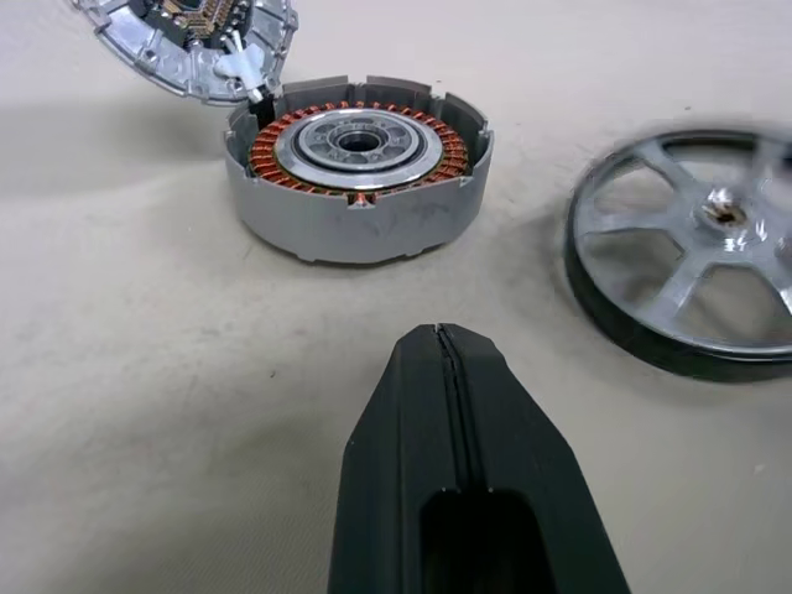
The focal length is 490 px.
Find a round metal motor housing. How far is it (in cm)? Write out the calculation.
Location: (326, 228)
Edge pixels: (228, 170), (488, 170)
Apparent size = 488 - 228 = 260 px
Physical size ≈ 8.6 cm
Distance from the camera = focal length × physical size / apparent size = 490 × 8.6 / 260 = 16.2 cm
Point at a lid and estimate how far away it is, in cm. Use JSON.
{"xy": [218, 52], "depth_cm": 17.7}
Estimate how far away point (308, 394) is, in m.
0.127
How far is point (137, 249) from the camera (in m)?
0.166
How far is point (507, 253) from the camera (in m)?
0.172
